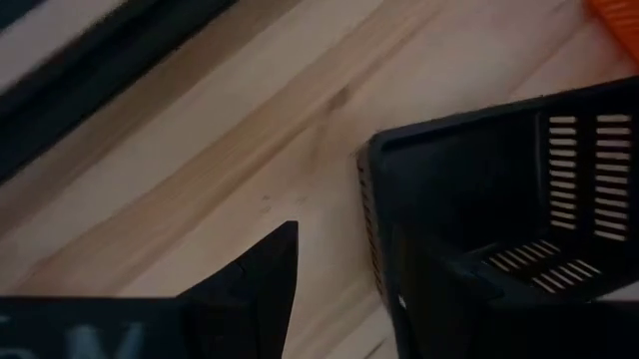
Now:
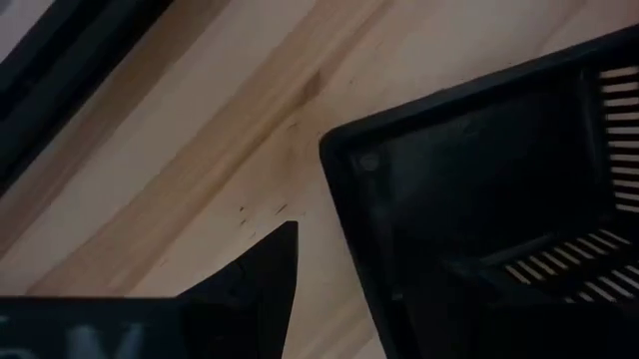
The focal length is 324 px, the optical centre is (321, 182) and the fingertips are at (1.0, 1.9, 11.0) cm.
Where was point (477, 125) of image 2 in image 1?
[461, 146]
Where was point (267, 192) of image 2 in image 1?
[291, 185]
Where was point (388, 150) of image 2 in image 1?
[394, 158]
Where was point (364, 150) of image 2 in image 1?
[386, 154]
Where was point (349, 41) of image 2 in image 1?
[374, 65]
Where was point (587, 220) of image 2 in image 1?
[528, 232]
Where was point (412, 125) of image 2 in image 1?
[417, 140]
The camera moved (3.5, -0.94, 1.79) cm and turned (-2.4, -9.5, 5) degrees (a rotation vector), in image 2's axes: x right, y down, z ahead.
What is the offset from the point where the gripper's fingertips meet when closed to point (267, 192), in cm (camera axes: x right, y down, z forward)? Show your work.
In image 1: (291, 185)
Lens distortion: small
With the camera's turn undone = (291, 185) rotated by (2.4, 9.5, -5) degrees = (345, 172)
Disparity in x = 345 - 267 = 78 px
Pixels from centre = 345 - 321 = 24 px
Depth = (focal length × move right - pixels from centre × move ahead) / disparity = (324 × 3.5 - 24 × 1.79) / 78 = (1134 - 42.96) / 78 = 1091.04 / 78 = 14.0 cm
Right of the camera = (x - centre x) × depth / focal length = (267 - 321) × 14.0 / 324 = -2.3 cm
Down from the camera = (y - centre y) × depth / focal length = (192 - 182) × 14.0 / 324 = 0.4 cm
From the fingertips = (right, down, depth) - fingertips = (-2.3, 0.4, 14.0) - (1.0, 1.9, 11.0) = (-3.3, -1.5, 3.0) cm
Between the fingers? no
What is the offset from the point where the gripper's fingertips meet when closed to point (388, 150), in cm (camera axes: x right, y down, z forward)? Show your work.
In image 1: (394, 158)
Lens distortion: small
With the camera's turn undone = (394, 158) rotated by (2.4, 9.5, -5) degrees = (450, 134)
Disparity in x = 450 - 388 = 62 px
Pixels from centre = 450 - 321 = 129 px
Depth = (focal length × move right - pixels from centre × move ahead) / disparity = (324 × 3.5 - 129 × 1.79) / 62 = (1134 - 230.91) / 62 = 903.09 / 62 = 14.6 cm
Right of the camera = (x - centre x) × depth / focal length = (388 - 321) × 14.6 / 324 = 3.0 cm
Down from the camera = (y - centre y) × depth / focal length = (150 - 182) × 14.6 / 324 = -1.4 cm
From the fingertips = (right, down, depth) - fingertips = (3.0, -1.4, 14.6) - (1.0, 1.9, 11.0) = (2.0, -3.3, 3.6) cm
Between the fingers? no
